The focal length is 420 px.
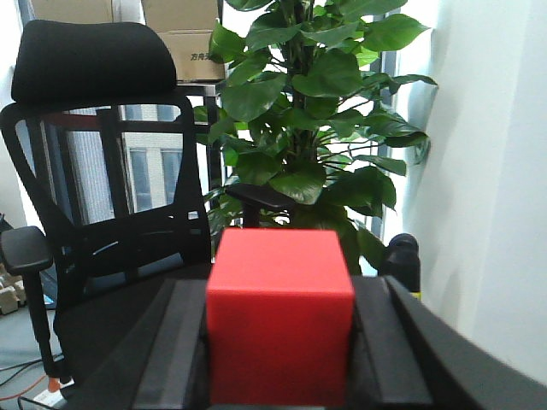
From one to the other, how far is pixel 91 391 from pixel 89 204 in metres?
1.128

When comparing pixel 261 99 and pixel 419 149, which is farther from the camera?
pixel 419 149

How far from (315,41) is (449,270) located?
2.578 feet

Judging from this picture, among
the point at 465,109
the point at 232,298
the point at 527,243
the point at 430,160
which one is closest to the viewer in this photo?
the point at 232,298

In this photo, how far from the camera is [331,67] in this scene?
3.913 feet

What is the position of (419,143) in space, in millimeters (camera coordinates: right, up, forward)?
(492, 156, 1426)

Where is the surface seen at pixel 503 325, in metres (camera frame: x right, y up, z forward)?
(0.555, -0.326, 1.020)

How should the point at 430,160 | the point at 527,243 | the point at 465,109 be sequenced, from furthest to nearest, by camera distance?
the point at 430,160 > the point at 465,109 > the point at 527,243

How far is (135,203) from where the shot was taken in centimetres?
117.5

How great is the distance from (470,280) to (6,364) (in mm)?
1551

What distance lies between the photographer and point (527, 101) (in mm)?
876

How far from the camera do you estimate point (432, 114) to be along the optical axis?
1372mm

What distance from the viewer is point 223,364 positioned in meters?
0.091

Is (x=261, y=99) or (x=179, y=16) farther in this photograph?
(x=179, y=16)

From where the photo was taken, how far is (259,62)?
4.351 feet

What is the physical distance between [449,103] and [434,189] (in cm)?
26.7

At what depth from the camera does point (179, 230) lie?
1.227 metres

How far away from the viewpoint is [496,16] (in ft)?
3.138

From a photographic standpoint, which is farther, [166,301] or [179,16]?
[179,16]

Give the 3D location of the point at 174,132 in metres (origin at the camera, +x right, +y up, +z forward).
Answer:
(-0.284, 0.165, 1.213)

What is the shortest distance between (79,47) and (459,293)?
1.140m

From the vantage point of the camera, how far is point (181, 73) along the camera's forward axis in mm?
1439

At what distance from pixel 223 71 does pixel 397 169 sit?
683mm
